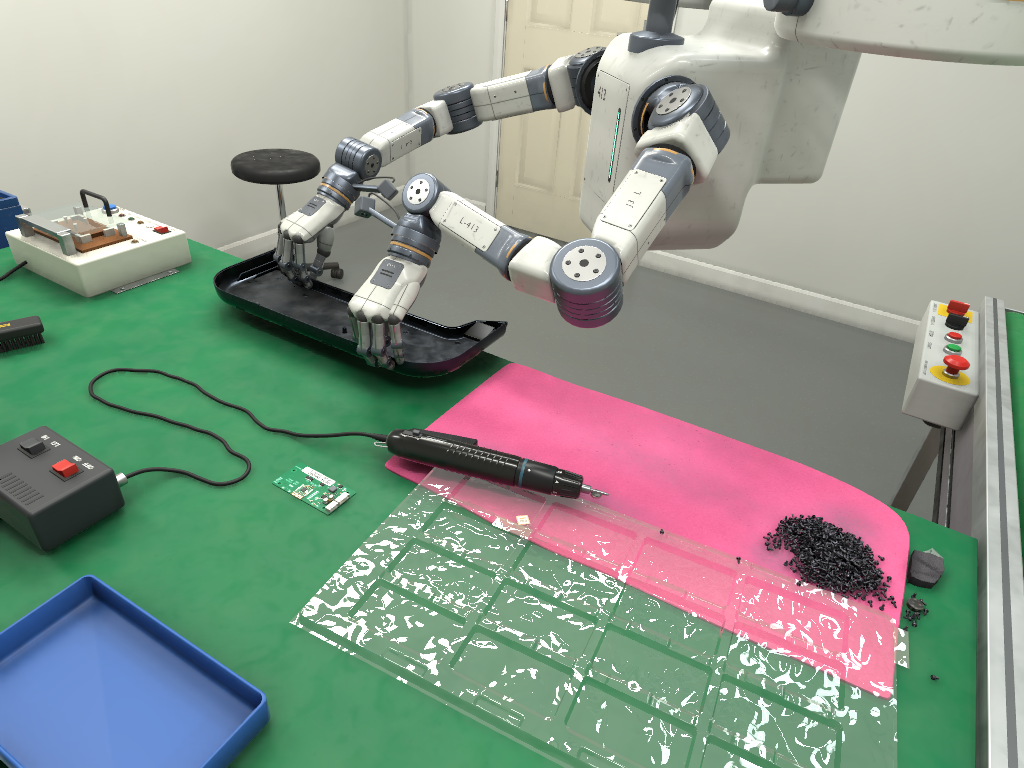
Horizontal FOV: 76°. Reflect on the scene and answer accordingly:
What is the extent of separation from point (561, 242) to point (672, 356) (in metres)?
1.204

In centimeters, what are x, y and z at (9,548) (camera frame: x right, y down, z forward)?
(-50.3, 16.5, 65.8)

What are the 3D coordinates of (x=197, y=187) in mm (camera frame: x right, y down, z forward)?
(-1311, -819, 2741)

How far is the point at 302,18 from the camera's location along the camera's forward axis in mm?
2897

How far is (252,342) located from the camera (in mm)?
1017

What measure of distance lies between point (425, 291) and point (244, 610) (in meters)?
2.398

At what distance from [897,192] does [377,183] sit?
254.0cm

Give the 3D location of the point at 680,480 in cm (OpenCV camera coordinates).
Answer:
(20.7, 11.9, 81.0)

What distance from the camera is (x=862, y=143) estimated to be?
2617mm

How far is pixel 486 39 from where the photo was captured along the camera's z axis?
3.256 metres

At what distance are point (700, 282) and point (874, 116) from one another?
0.983 metres

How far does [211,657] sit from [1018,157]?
2971 millimetres

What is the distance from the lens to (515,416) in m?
0.897

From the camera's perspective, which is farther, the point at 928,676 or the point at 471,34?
the point at 471,34

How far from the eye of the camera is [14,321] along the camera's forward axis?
0.955 m

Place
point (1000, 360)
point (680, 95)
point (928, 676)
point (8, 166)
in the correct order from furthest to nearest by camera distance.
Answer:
point (8, 166) → point (1000, 360) → point (680, 95) → point (928, 676)

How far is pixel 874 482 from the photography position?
2031mm

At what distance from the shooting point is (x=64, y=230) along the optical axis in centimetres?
108.2

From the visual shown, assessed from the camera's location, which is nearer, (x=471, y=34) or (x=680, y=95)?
(x=680, y=95)

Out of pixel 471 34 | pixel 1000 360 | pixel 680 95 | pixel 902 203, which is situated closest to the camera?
pixel 680 95

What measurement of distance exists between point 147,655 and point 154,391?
430mm

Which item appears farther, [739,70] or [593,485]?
[739,70]

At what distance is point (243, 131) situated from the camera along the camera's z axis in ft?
9.306
